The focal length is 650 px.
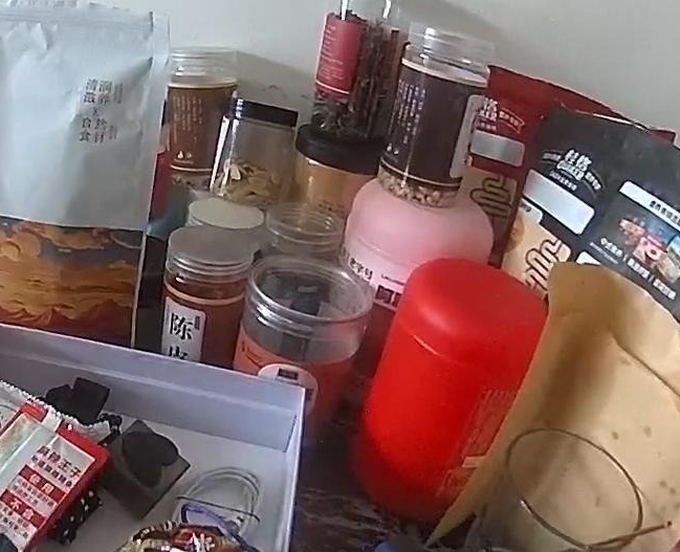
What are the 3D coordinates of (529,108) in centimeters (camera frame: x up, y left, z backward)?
(14.1, -16.2, -51.1)

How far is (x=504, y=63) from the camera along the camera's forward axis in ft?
1.69

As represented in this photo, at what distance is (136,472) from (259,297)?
0.14 metres

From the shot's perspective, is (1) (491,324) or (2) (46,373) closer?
(1) (491,324)

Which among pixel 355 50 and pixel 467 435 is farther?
pixel 355 50

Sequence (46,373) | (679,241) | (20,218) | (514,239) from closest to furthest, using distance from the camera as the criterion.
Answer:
(679,241) → (20,218) → (46,373) → (514,239)

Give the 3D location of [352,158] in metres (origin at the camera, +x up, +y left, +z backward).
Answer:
(0.093, -0.012, -0.507)

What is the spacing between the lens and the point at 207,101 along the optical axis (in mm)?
515

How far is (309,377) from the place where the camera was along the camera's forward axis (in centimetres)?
41.9

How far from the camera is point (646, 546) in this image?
325 mm

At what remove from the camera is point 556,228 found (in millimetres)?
432

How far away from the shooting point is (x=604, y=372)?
352mm

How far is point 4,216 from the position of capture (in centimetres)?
37.8

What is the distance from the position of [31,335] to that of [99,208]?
0.337 feet

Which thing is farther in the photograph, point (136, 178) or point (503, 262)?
point (503, 262)

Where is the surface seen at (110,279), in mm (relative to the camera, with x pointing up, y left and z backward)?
(0, 152, -411)

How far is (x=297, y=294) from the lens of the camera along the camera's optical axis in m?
0.42

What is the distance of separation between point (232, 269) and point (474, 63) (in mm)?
217

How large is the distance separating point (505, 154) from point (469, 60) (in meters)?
0.13

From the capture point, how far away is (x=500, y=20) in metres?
0.51

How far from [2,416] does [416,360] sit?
245 millimetres

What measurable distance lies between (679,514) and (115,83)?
408 millimetres

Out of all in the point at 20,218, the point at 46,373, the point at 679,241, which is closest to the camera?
the point at 679,241
